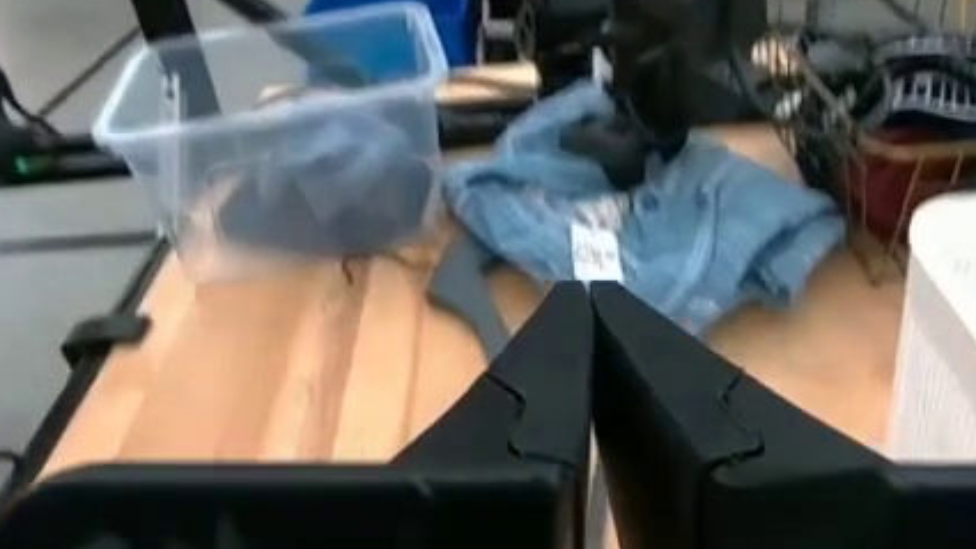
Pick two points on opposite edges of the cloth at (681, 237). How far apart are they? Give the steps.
Physical span ≈ 25.3 cm
Endpoints: (497, 149), (797, 293)
Span in pixels = sqrt((797 - 497)^2 + (293 - 149)^2) = 333 px
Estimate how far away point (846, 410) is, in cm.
44.2
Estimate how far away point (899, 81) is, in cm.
53.2
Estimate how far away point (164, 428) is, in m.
0.478
